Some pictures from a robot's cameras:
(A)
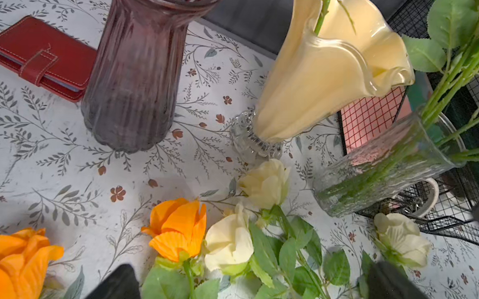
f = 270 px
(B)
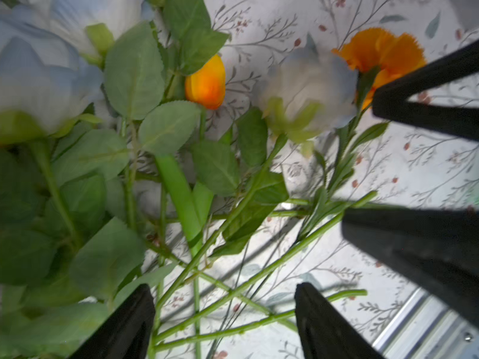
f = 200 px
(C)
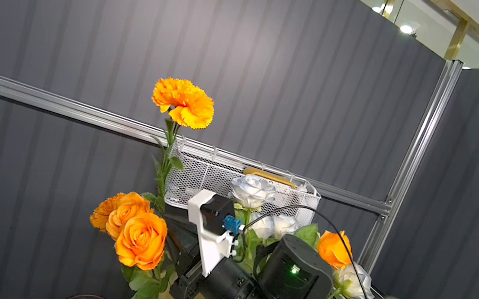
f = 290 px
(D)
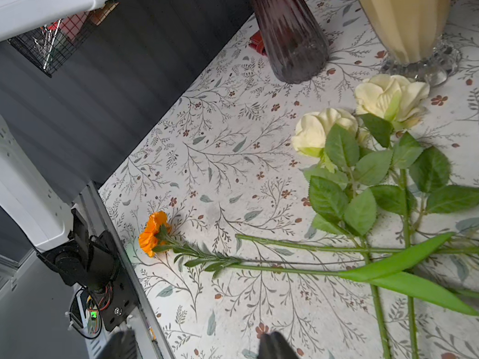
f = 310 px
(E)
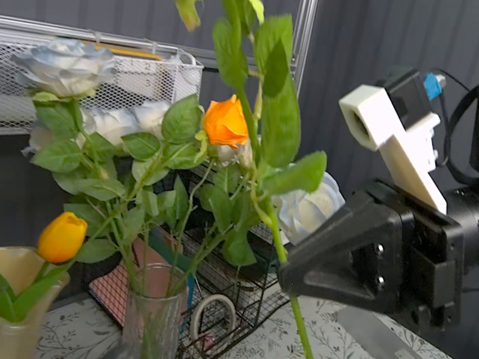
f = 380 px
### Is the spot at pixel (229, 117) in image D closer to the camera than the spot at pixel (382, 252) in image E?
No.

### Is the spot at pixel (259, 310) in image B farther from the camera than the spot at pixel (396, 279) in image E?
No.

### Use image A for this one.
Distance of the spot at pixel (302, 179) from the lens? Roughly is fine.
17 inches.

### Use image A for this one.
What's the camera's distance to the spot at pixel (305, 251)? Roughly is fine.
15 inches.

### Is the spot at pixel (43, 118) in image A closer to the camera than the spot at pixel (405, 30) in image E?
Yes.

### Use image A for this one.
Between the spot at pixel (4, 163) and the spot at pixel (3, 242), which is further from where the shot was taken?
The spot at pixel (4, 163).

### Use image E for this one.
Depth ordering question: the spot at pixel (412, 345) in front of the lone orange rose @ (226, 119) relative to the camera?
No.

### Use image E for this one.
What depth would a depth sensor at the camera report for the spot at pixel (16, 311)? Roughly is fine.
17 inches.

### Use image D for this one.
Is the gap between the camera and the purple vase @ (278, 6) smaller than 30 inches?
Yes.

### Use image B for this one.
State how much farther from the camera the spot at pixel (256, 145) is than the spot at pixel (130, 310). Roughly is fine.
4 inches.

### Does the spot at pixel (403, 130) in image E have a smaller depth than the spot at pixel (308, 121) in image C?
Yes.

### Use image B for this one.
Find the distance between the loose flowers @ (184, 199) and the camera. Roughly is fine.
6 inches.

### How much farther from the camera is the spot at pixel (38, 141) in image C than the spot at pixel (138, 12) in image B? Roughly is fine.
18 inches.

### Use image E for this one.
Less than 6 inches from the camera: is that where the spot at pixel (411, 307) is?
No.

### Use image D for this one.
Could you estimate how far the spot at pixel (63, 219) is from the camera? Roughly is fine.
17 inches.

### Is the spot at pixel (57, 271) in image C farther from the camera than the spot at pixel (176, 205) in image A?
Yes.

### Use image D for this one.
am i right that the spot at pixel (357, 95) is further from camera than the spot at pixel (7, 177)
Yes.

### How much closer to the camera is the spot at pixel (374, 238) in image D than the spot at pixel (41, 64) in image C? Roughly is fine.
7 inches.

